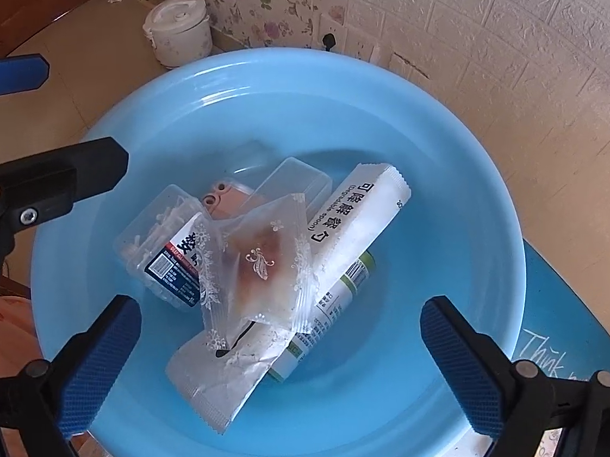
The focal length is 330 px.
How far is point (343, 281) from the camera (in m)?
0.19
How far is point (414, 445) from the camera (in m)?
0.10
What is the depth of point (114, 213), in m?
0.20
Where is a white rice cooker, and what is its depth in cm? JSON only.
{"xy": [178, 24], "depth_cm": 104.3}
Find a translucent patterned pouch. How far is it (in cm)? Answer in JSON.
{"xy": [272, 288], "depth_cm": 14.7}
